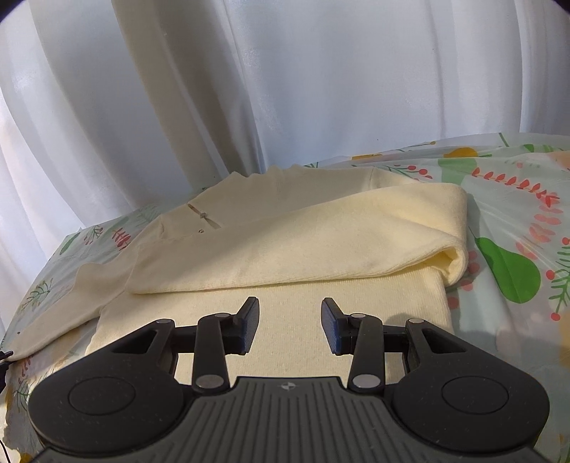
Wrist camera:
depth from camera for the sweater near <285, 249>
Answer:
Roughly 275 millimeters.
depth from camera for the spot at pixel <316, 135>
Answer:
Roughly 424 millimeters.
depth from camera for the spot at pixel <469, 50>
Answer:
Roughly 264 millimeters.
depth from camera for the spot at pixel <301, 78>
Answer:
Roughly 352 millimeters.
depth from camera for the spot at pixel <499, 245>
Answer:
Roughly 199 millimeters.
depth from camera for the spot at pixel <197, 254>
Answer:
Roughly 310 millimeters.
